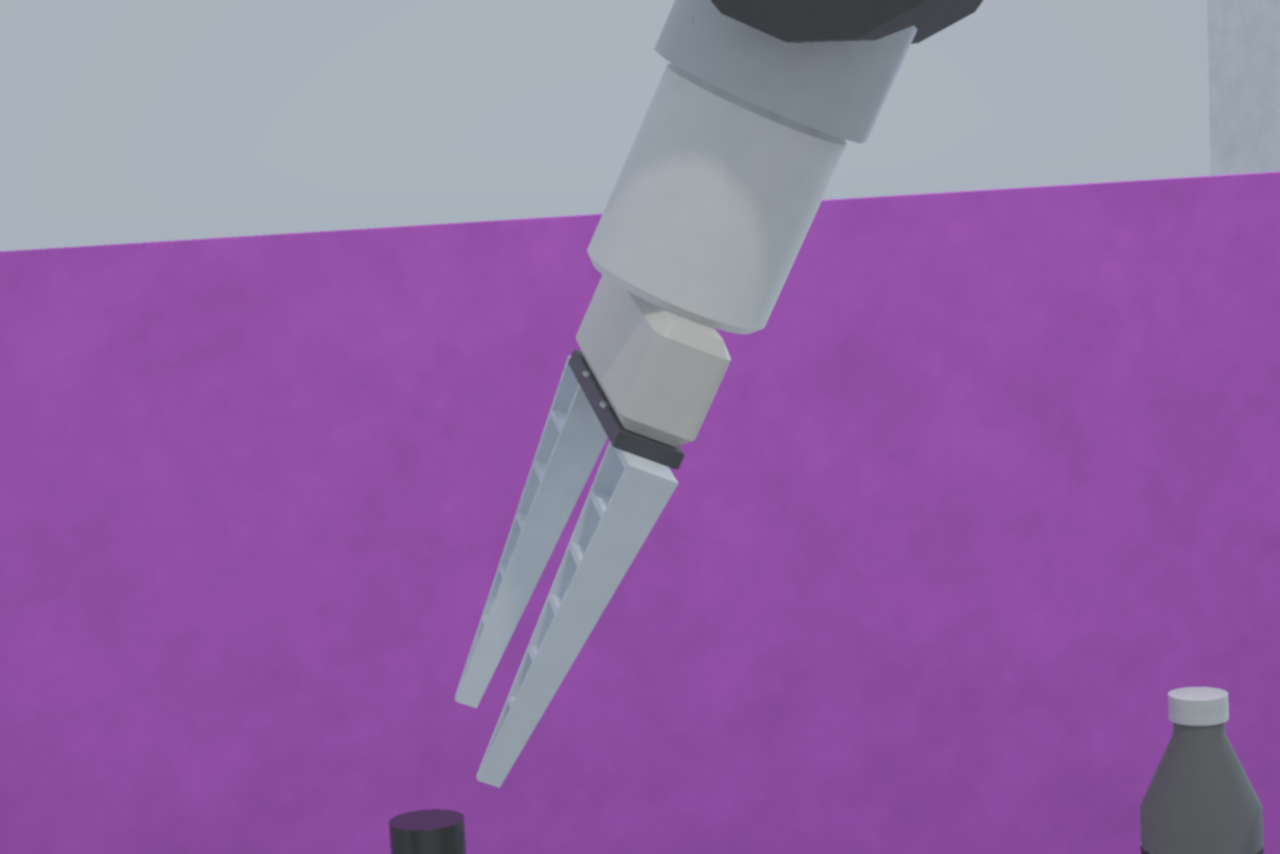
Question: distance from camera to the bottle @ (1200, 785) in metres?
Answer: 1.27

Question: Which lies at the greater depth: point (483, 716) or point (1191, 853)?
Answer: point (483, 716)

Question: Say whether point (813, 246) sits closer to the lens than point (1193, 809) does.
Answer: No.

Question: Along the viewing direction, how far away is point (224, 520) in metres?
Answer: 1.43

